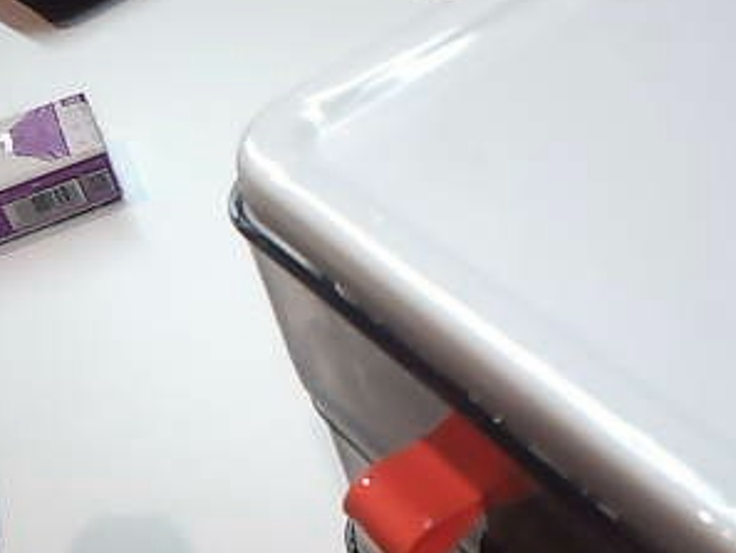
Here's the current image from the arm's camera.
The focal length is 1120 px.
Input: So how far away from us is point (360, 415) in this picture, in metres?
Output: 0.198
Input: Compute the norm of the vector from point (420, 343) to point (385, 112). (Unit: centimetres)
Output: 5.0
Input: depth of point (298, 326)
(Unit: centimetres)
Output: 19.6
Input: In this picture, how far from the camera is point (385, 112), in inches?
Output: 7.5
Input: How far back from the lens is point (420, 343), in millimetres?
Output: 156
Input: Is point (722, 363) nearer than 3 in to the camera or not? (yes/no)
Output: no
